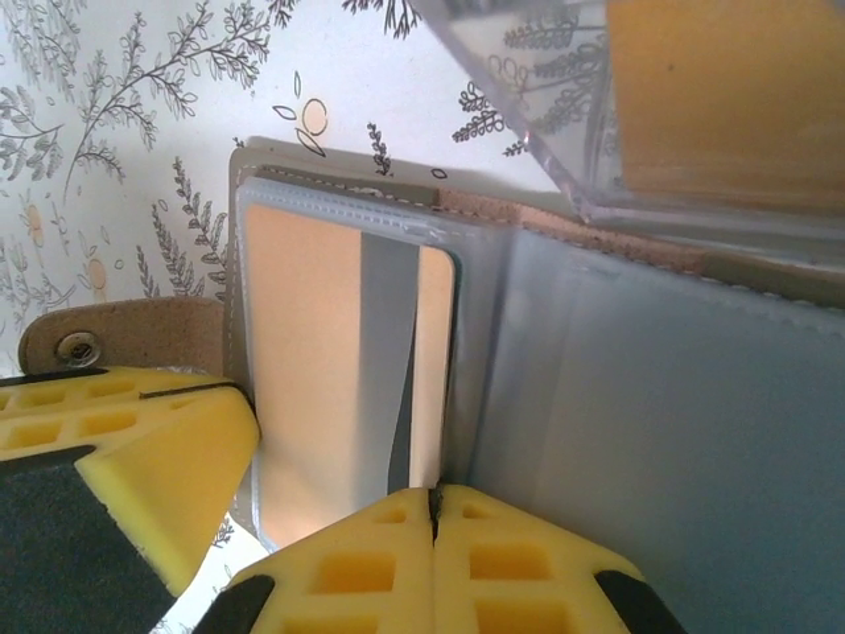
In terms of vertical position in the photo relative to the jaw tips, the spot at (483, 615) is further down.
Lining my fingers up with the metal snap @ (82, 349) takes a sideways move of 0.087 metres to the left.
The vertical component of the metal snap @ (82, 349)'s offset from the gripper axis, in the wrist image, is 0.010 metres up.
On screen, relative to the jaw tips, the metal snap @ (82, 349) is higher.
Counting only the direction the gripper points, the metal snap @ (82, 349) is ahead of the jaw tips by 0.044 metres.
